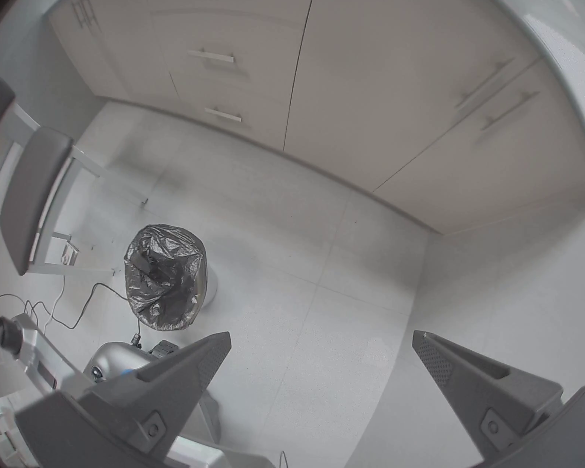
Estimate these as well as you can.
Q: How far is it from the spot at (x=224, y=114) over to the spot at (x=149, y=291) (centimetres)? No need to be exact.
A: Looks like 59 cm.
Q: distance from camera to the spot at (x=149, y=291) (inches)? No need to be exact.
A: Roughly 17 in from the viewpoint.
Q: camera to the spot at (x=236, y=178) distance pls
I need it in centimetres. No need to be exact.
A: That's 77 cm.
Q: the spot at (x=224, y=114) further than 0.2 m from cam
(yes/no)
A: yes
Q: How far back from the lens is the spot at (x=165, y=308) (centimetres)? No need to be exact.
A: Looks like 44 cm.
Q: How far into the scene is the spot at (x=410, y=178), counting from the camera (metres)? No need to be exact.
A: About 0.53 m.
